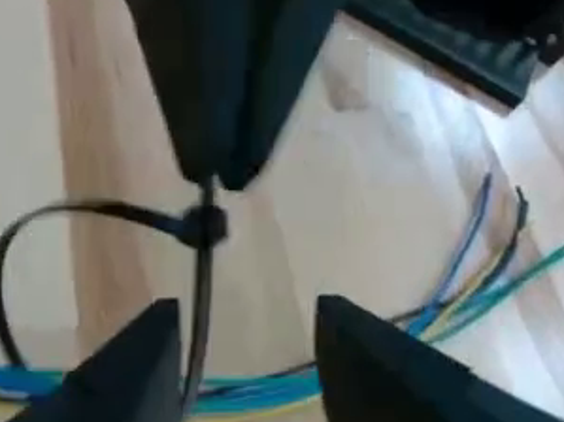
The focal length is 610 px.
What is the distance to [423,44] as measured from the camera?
1.179 ft

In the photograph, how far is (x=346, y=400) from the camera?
0.09m

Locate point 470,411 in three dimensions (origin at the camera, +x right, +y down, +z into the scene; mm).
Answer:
(20, 22, 68)

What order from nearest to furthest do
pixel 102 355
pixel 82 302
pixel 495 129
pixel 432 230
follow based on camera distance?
1. pixel 102 355
2. pixel 82 302
3. pixel 432 230
4. pixel 495 129

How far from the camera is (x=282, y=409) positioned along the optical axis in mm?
239

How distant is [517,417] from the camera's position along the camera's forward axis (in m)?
0.07

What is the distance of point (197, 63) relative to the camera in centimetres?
8.8

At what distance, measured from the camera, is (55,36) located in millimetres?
284

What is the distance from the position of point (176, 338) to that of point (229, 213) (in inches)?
7.37

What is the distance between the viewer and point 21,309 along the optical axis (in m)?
0.22

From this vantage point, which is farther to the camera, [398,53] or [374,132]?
[398,53]

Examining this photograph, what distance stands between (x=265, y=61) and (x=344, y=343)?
1.68 inches

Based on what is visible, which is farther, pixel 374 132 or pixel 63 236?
pixel 374 132

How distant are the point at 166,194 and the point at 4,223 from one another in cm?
6.9

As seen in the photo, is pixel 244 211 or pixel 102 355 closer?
pixel 102 355

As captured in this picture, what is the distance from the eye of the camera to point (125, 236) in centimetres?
24.9

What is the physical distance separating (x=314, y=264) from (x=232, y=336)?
2.03 inches

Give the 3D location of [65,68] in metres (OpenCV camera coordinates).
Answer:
(-0.101, -0.066, 0.277)

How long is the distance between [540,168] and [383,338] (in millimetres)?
294

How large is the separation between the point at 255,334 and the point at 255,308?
11 mm

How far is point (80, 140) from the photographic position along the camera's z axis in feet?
0.86

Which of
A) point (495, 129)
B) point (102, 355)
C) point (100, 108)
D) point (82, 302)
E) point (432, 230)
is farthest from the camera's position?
point (495, 129)

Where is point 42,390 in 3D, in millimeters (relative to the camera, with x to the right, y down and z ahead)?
(-86, 65, 211)
